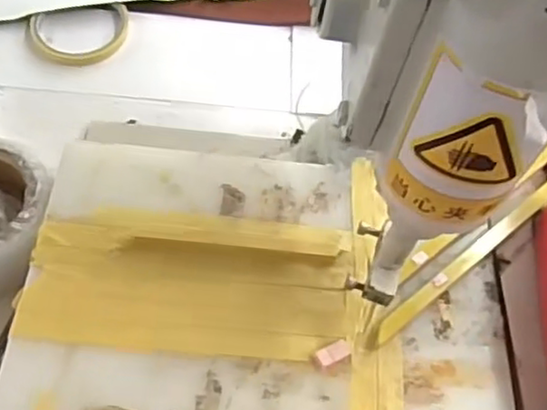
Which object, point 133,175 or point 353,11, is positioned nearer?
point 353,11

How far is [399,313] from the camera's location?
16.03 inches

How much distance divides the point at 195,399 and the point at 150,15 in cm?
35.6

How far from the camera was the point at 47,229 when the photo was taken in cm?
42.0

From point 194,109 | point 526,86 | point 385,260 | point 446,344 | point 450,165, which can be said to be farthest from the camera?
point 194,109

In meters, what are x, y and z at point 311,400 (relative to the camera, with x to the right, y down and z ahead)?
(0.021, 0.112, 0.391)

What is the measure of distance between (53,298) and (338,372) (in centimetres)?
17.7

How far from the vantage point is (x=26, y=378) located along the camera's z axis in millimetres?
374

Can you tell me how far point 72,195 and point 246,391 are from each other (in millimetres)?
169

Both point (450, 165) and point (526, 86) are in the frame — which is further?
point (450, 165)

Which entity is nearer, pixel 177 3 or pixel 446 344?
pixel 446 344

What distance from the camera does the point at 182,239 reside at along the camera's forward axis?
43.0 centimetres

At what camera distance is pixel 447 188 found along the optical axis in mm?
269

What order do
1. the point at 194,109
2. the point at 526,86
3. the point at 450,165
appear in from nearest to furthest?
the point at 526,86 → the point at 450,165 → the point at 194,109

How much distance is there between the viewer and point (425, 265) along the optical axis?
43.2 cm

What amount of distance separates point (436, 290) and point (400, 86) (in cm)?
20.4

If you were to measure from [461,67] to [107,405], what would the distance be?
0.273 m

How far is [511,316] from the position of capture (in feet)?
1.398

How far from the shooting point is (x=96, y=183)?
0.438 metres

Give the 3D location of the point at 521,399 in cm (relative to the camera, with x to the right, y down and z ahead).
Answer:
(14.4, 11.3, 40.3)

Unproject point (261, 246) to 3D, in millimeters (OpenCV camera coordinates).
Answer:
(-8, 26, 431)

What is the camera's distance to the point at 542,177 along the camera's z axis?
47.5 centimetres

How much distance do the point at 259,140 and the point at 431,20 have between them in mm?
331
